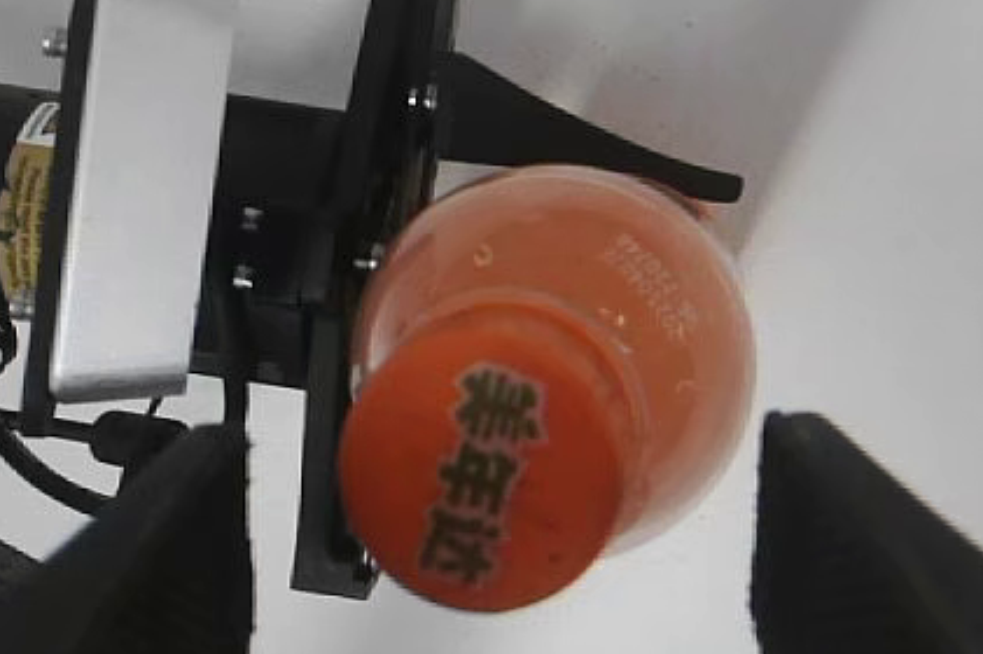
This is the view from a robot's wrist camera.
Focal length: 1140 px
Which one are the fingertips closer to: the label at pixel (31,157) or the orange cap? the orange cap
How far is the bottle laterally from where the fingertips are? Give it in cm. right 0.5 centimeters
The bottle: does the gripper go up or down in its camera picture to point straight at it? up
